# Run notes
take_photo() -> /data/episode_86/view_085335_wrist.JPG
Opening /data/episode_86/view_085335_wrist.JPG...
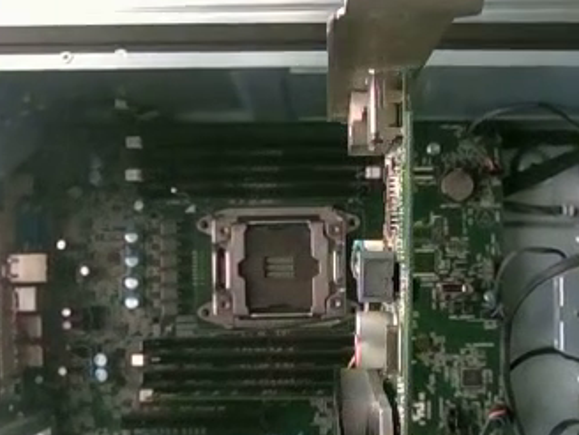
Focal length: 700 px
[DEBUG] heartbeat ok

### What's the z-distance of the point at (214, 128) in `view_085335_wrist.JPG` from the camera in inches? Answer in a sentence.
The camera is 18 inches from the point at (214, 128) in `view_085335_wrist.JPG`.

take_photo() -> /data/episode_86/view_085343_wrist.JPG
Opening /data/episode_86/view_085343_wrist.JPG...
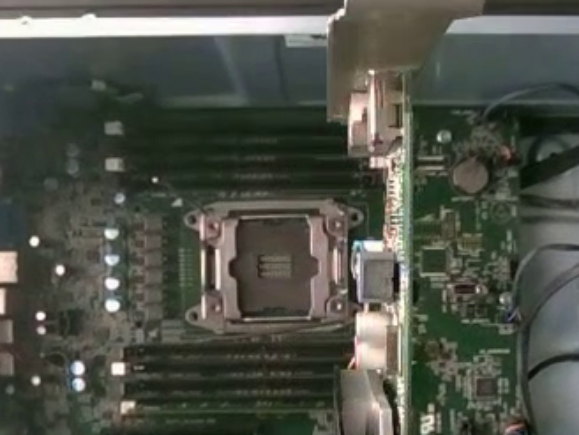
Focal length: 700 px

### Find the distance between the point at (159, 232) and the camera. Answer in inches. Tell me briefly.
Somewhere near 16 inches.

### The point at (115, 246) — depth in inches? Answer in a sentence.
The camera is 16 inches from the point at (115, 246).

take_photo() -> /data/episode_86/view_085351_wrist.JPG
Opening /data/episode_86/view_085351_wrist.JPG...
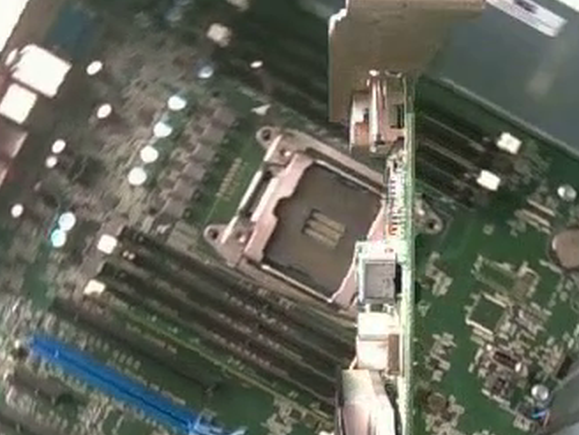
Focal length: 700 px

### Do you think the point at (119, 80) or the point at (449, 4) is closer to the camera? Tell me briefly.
Going with the point at (449, 4).

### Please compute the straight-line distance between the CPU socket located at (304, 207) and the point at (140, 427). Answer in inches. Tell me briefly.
5 inches or so.

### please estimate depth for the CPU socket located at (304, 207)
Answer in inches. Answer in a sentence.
Its depth is about 14 inches.

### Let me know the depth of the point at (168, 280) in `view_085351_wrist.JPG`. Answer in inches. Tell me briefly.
About 14 inches.

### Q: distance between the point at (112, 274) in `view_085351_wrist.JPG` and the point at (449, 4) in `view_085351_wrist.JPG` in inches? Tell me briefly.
Estimated: 10 inches.

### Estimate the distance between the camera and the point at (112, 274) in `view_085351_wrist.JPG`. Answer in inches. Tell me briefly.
13 inches or so.

